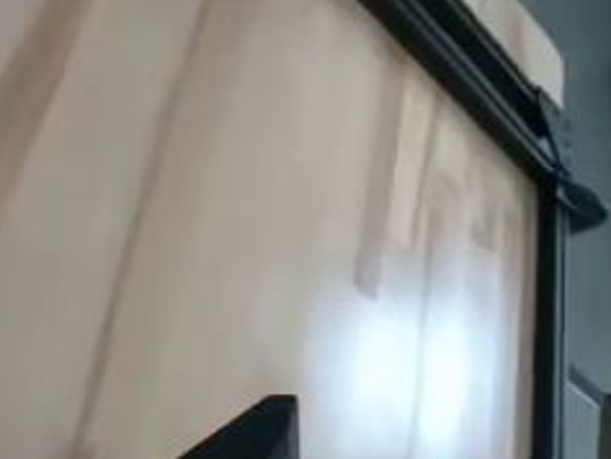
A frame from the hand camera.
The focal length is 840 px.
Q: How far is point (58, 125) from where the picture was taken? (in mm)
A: 372 mm from the camera.
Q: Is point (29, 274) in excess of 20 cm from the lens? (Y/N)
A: Y.
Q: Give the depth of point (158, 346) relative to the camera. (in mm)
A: Close to 376 mm.
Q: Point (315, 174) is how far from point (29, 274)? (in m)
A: Looks like 0.195 m.
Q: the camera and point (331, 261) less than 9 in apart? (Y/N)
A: N.
